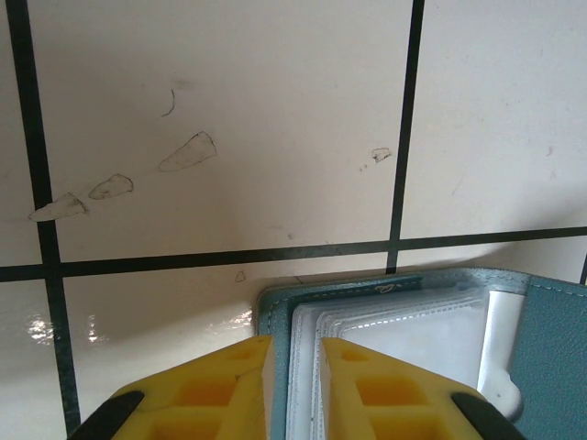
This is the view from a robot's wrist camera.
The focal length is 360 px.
- distance camera to the card holder located at column 550, row 348: 12.2 cm
- the spot at pixel column 369, row 214 z-depth: 11.6 cm
- camera range to the spot at pixel column 147, row 403: 6.0 cm
- depth at the spot at pixel column 359, row 165: 11.1 cm
- the spot at pixel column 251, row 140 z-depth: 9.9 cm
- range the spot at pixel column 145, row 295 to the card holder located at column 550, row 348: 13.2 cm
- the spot at pixel column 580, row 311 depth from viewpoint: 11.4 cm
- true distance the spot at pixel column 147, row 403 to the spot at pixel column 84, row 274: 4.8 cm
